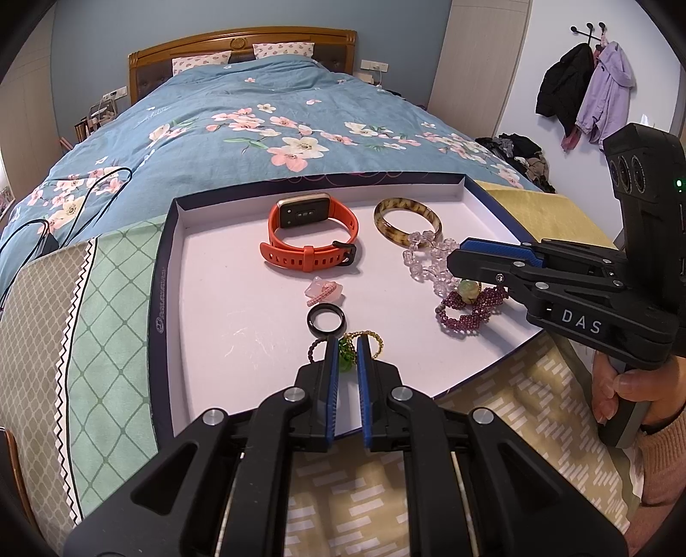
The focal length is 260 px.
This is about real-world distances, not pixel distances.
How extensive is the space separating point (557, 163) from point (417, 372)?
5.913 ft

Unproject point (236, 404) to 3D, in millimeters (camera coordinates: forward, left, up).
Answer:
(114, 55, -65)

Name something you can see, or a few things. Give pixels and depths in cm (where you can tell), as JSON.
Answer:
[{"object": "orange smartwatch", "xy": [308, 239]}, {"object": "black ring", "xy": [325, 321]}, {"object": "pink hair clip", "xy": [324, 291], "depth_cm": 16.1}, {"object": "amber bangle", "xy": [405, 221]}, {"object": "patterned cloth", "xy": [99, 308]}, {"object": "white tray", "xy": [239, 325], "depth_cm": 14.3}]

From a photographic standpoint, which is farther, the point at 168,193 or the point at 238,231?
the point at 168,193

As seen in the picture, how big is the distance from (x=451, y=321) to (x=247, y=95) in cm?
104.9

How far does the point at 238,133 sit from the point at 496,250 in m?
0.50

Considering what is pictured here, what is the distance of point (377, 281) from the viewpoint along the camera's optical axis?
0.18 m

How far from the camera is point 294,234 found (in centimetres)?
20.0

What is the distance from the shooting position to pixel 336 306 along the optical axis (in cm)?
15.7

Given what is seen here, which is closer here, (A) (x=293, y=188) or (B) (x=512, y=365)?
(B) (x=512, y=365)

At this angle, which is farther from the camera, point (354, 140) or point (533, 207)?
point (354, 140)

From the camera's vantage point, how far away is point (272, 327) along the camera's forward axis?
146 millimetres

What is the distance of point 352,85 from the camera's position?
1237 millimetres

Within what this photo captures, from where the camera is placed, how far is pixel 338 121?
28.97 inches

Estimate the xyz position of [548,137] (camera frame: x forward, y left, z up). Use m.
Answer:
(1.143, -1.300, 0.890)

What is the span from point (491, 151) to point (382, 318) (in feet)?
5.69

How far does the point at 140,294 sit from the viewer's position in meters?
0.14

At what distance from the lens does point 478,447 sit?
5.4 centimetres
